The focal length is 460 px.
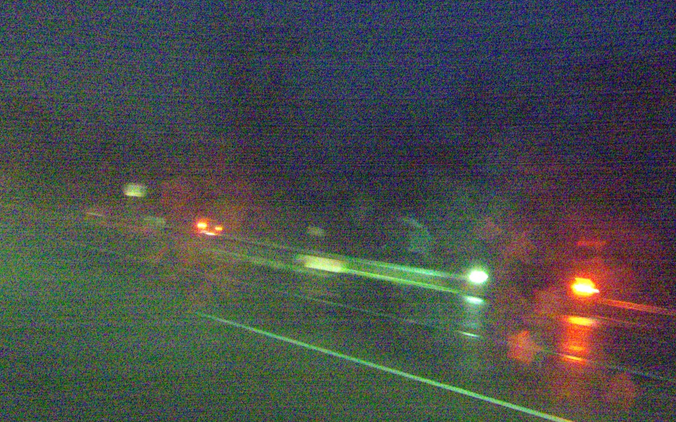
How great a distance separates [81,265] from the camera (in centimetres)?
1182

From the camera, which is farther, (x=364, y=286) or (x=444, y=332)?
(x=364, y=286)

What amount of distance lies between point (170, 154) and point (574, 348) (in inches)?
1013

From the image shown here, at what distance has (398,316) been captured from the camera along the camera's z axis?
9696 millimetres

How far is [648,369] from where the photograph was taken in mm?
7058

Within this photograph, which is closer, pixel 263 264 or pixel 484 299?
pixel 484 299

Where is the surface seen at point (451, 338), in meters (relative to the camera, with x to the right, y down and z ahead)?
(2.12, 2.29, 8.28)

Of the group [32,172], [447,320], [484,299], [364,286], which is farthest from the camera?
[32,172]

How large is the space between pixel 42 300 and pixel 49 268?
3.78 metres

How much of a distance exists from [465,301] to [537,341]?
6.67 meters

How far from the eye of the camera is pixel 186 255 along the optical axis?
59.0 ft

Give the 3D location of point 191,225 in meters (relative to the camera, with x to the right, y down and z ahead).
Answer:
(-11.01, 1.10, 34.72)

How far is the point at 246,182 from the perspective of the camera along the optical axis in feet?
181

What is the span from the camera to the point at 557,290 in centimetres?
1801

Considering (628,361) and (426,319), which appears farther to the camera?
(426,319)

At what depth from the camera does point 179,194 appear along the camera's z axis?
94.3ft

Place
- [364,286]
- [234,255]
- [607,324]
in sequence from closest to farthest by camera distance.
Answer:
[607,324] → [364,286] → [234,255]

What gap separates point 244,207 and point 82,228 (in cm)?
3147

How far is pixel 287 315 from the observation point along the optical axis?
8.30 meters

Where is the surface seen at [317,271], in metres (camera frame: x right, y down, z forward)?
(-0.69, 2.00, 15.50)

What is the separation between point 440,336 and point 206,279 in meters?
6.41

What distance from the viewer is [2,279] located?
26.5 ft

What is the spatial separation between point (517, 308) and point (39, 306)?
1214cm
